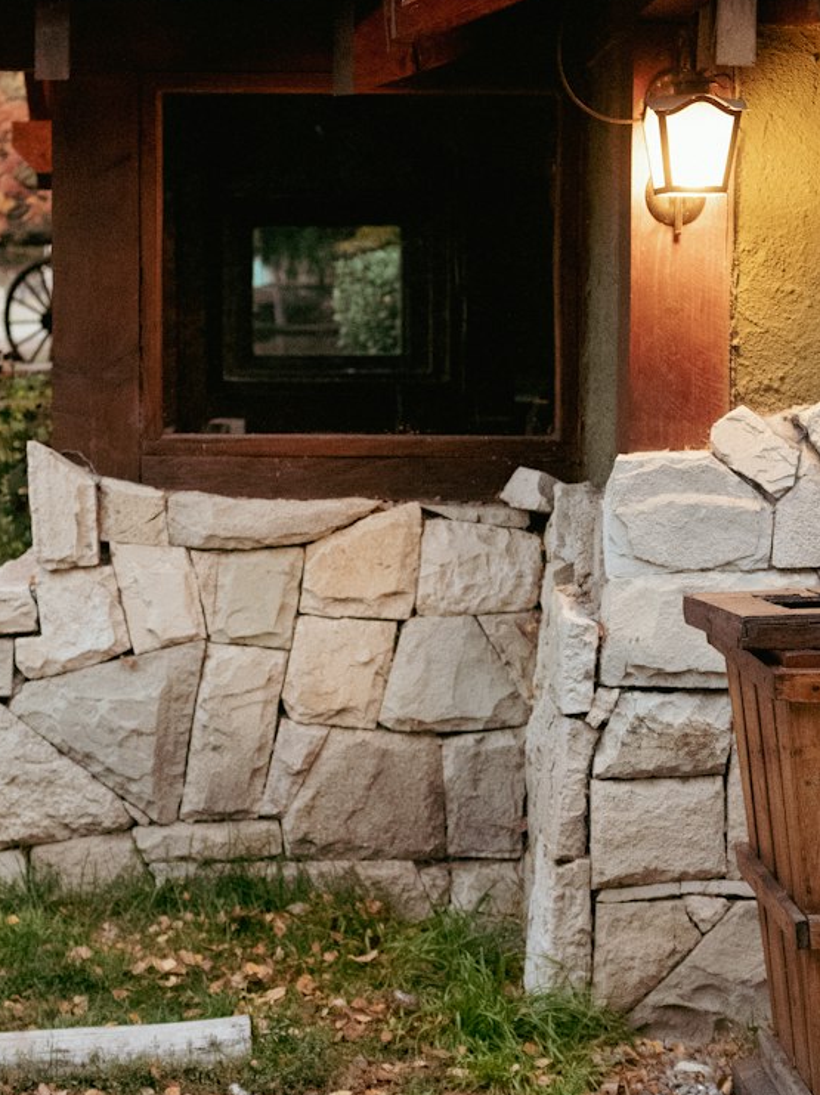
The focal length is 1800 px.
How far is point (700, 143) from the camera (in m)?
4.250
